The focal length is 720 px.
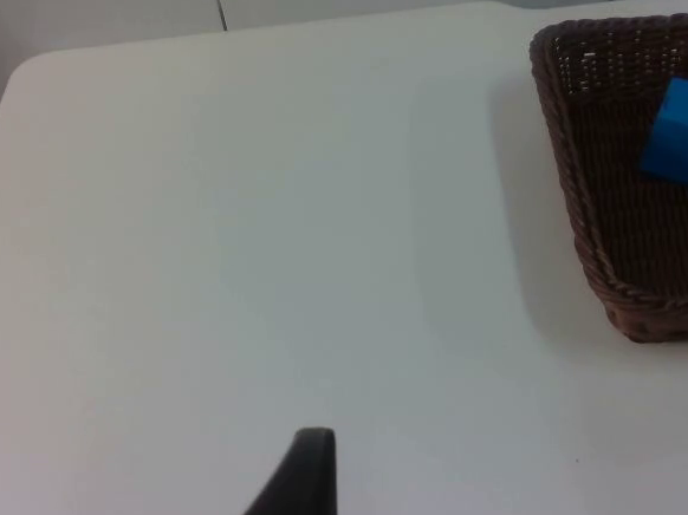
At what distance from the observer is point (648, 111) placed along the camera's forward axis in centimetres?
59.3

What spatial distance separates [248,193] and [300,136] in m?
0.078

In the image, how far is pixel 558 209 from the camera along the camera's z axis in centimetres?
54.4

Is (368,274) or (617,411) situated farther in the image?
(368,274)

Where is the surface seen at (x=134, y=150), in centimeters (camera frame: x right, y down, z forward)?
(-18.0, -9.2, 63.2)

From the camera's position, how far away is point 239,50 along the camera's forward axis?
0.722 metres

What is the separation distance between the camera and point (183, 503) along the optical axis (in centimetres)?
41.6

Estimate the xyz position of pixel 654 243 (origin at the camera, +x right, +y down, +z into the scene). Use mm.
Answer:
(213, -9, 499)

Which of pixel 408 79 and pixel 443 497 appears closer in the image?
pixel 443 497

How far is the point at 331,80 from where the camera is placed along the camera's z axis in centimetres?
67.7

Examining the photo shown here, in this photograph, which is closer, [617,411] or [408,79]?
[617,411]

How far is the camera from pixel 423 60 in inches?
26.97

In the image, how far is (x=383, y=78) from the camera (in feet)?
2.204

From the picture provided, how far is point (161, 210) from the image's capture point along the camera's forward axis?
0.579 meters

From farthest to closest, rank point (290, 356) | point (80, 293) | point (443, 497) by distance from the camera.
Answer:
point (80, 293) → point (290, 356) → point (443, 497)

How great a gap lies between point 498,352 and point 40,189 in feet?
1.293

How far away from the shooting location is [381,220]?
0.552 m

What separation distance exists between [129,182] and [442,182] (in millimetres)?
256

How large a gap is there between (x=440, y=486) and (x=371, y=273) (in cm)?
16.4

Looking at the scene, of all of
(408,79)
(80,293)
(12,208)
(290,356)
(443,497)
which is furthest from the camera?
(408,79)

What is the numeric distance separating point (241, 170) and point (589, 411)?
332 millimetres

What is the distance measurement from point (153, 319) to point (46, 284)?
0.305 ft

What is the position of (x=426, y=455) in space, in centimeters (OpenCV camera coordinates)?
(4.8, 11.6, 42.2)
